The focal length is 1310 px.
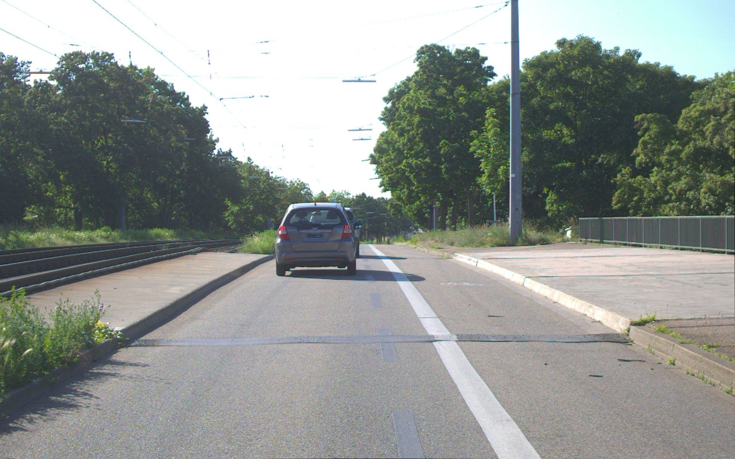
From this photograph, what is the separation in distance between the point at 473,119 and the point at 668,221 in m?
29.4

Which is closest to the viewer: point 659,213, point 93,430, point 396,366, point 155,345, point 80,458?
point 80,458

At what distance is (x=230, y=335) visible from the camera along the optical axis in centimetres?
1467

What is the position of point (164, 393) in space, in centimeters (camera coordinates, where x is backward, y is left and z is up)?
(-1034, 158, -132)

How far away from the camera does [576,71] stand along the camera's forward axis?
205ft

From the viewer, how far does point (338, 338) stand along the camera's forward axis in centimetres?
1424

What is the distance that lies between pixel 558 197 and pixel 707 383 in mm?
60542

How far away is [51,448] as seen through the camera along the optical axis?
26.5ft

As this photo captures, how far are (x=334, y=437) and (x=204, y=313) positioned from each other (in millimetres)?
9453

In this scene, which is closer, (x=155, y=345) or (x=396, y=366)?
(x=396, y=366)

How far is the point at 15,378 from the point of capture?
9740 millimetres

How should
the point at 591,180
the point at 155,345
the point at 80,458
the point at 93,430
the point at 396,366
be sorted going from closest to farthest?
the point at 80,458 < the point at 93,430 < the point at 396,366 < the point at 155,345 < the point at 591,180

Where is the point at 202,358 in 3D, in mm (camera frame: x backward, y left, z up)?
(-12571, 1555, -1272)

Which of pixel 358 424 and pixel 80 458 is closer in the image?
pixel 80 458

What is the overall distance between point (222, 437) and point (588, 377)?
166 inches

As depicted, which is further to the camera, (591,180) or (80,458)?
(591,180)

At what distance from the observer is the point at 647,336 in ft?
47.0

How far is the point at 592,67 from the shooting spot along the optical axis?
207 feet

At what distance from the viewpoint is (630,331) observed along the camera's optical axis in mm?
15095

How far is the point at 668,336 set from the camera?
1360 centimetres

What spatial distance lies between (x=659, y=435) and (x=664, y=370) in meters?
3.59

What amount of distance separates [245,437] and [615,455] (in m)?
2.33

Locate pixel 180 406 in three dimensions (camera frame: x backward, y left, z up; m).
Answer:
(-9.76, 1.37, -1.34)
